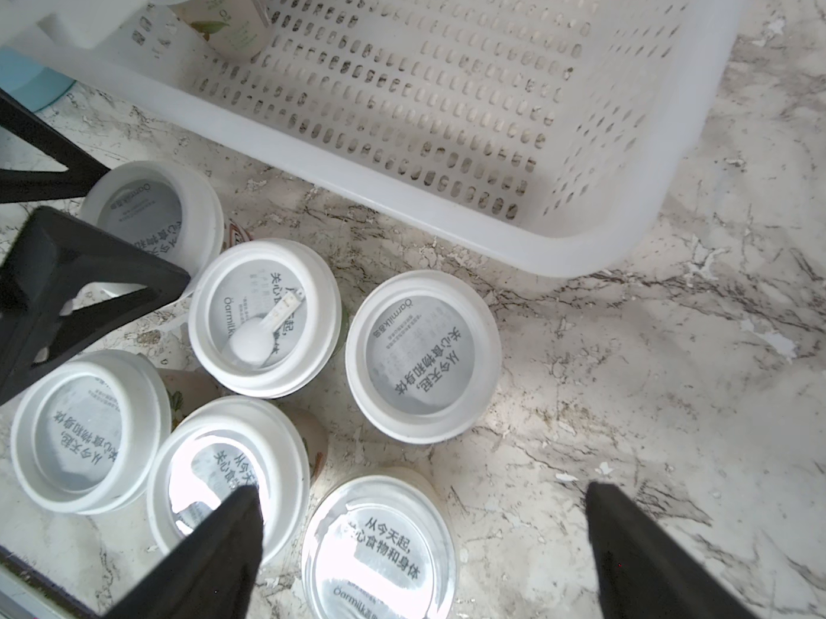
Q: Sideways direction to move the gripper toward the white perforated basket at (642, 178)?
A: right
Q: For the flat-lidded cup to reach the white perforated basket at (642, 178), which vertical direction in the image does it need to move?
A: up
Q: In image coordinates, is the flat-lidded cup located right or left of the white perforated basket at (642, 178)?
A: left
